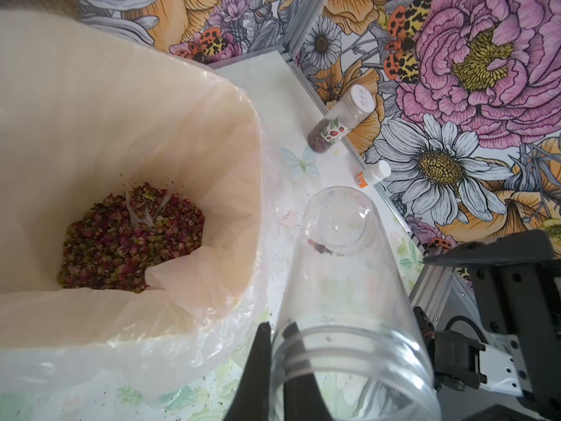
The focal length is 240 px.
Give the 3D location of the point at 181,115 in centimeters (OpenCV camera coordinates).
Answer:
(-10.7, -9.5, 25.1)

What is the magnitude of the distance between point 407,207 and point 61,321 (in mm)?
797

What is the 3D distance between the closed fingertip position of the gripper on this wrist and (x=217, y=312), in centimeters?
7.3

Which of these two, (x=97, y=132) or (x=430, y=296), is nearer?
(x=97, y=132)

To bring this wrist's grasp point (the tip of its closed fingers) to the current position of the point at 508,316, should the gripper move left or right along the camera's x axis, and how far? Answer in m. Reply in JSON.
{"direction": "right", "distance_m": 0.187}

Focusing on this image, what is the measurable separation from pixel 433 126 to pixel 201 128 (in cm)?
56.8

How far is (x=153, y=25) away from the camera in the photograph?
0.41 meters

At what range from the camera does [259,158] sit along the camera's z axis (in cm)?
21.3

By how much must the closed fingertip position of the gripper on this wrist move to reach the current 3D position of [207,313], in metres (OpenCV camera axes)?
(-0.047, 0.014, 0.056)

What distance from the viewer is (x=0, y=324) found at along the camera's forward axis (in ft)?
0.39

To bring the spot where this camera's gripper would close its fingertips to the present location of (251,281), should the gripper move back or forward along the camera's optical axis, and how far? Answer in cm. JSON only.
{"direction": "forward", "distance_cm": 7.8}

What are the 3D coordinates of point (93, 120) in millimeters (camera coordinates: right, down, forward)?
(-189, -86, 237)

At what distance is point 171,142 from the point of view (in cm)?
28.7

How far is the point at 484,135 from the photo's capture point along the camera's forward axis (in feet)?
1.69

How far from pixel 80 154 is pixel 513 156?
2.497ft

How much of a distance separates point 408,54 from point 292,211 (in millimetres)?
431

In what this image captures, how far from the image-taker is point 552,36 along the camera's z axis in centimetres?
38.7

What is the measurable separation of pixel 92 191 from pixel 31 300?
9.45 inches

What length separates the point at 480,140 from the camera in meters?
0.53

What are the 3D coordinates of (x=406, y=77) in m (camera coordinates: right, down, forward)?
(0.303, -0.301, 0.561)

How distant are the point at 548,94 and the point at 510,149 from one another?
0.353 ft

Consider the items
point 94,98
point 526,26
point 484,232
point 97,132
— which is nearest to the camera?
point 94,98

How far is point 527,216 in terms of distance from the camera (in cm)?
53.7

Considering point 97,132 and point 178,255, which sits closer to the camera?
point 97,132

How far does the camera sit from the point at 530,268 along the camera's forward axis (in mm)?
181

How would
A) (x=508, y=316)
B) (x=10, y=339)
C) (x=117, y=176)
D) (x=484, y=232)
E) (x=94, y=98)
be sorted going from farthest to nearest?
(x=484, y=232) > (x=117, y=176) > (x=94, y=98) > (x=508, y=316) > (x=10, y=339)

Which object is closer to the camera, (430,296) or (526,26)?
(526,26)
